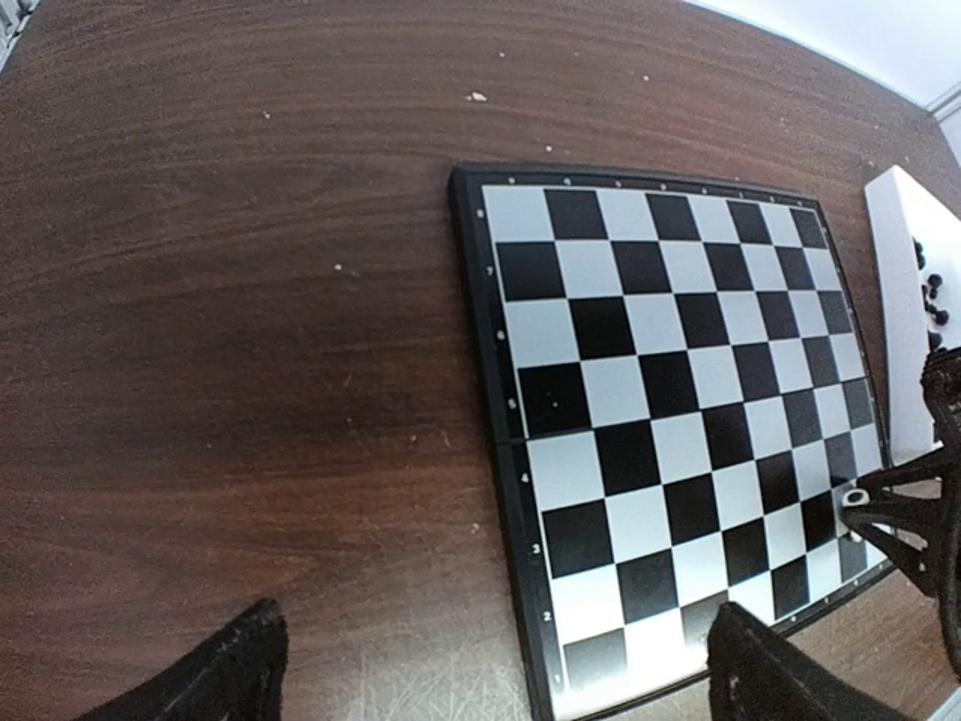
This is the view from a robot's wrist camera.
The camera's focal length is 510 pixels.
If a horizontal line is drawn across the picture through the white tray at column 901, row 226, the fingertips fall below it.
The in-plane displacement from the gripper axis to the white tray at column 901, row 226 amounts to 341mm right and 70mm up.
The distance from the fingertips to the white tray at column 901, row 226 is 449mm.
